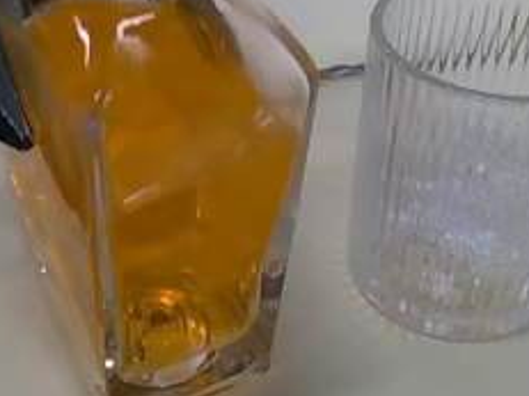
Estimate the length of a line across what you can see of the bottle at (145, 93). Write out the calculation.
Actual span ~ 6.3 cm
Opposite edges: (33, 128), (300, 46)
Apparent span = sqrt((300 - 33)**2 + (128 - 46)**2) = 279 px
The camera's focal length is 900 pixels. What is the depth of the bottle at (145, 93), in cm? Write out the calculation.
Distance from the camera = focal length * actual span / apparent span = 900 * 6.3 / 279 = 20.3 cm
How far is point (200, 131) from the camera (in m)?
0.189
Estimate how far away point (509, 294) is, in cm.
26.2
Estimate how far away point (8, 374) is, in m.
0.273
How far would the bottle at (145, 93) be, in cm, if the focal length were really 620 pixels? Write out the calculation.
Distance from the camera = focal length * actual span / apparent span = 620 * 6.3 / 279 = 14.0 cm
